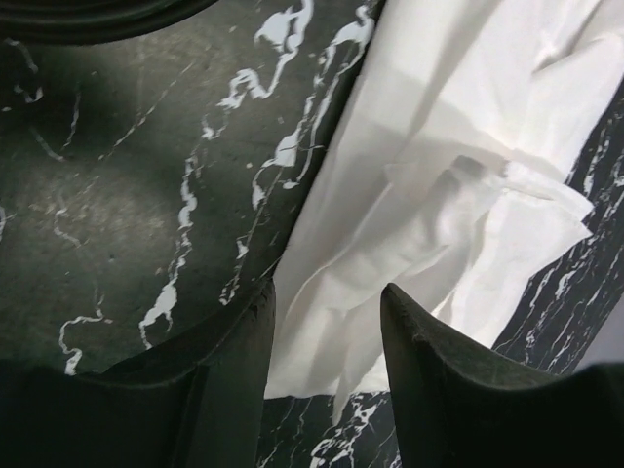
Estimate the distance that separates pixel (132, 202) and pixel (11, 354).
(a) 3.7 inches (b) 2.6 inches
a
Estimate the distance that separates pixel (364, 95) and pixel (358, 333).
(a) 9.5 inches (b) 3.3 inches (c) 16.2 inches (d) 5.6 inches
d
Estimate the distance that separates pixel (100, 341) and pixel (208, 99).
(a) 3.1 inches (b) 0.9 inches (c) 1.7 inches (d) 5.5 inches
d
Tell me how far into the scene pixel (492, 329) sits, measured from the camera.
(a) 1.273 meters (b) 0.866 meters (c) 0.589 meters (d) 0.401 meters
d
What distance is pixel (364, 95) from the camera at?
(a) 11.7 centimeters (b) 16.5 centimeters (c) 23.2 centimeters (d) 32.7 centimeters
c
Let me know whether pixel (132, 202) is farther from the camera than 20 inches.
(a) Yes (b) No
b
